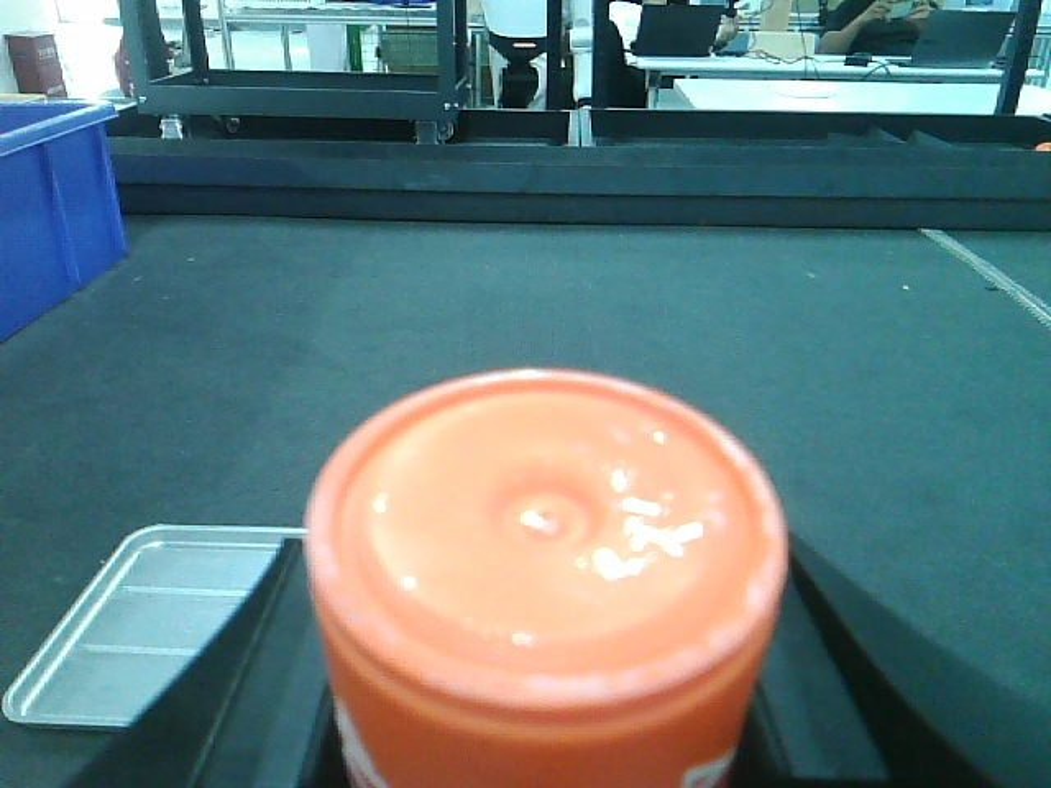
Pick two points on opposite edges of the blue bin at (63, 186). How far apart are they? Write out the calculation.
True size ≈ 20.7 cm
Endpoints: (63, 102), (63, 299)
Size in pixels = 299 − 102 = 197 px
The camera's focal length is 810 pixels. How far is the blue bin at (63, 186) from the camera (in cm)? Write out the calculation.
Distance from the camera = focal length × true size ÷ size in pixels = 810 × 20.7 ÷ 197 = 85.1 cm
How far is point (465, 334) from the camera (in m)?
0.76
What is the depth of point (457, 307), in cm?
81.8
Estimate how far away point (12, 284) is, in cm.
73.6
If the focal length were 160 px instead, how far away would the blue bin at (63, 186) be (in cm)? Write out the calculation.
Distance from the camera = focal length × true size ÷ size in pixels = 160 × 20.7 ÷ 197 = 16.8 cm
